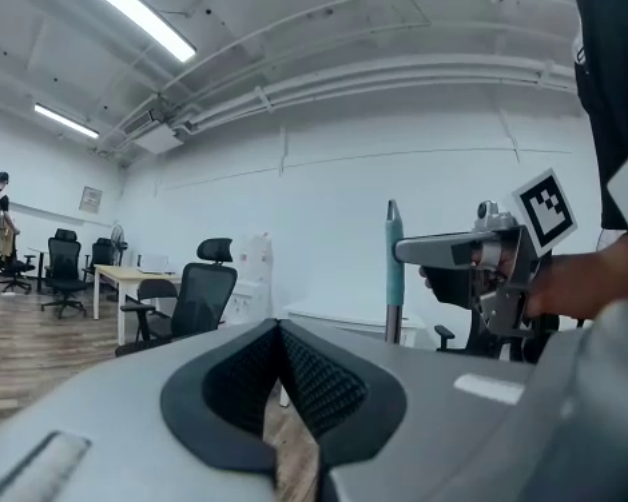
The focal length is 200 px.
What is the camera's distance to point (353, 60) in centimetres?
184.0

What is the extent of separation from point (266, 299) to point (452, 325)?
5.564 ft

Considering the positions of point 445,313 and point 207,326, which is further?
point 445,313

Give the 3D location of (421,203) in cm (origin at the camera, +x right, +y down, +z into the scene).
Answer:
(97.6, -40.3, 173.1)

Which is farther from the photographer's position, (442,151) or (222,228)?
(222,228)

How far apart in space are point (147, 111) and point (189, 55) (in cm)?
141.1

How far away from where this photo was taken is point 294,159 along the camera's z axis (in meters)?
2.097

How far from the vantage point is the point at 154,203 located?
8.956ft

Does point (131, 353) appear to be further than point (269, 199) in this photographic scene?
No

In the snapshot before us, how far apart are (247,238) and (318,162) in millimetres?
1092

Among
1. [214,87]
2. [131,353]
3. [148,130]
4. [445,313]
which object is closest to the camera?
[131,353]

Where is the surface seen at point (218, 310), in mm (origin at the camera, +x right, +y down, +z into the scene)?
(-572, 380, 1132)

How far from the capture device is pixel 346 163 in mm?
1942

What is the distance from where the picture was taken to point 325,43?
149.1 centimetres

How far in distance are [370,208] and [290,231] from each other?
80.8 centimetres

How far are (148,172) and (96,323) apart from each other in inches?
114.73

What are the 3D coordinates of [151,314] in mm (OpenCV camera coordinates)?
(-2446, 1072, 2459)

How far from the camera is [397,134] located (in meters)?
1.822

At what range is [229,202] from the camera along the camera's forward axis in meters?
2.268

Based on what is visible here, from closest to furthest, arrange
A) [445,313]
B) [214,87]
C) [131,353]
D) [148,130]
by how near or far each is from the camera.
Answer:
[131,353] → [445,313] → [214,87] → [148,130]

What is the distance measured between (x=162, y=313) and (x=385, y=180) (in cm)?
340.4

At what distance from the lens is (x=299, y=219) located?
2.015 meters

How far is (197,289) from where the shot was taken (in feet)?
4.045
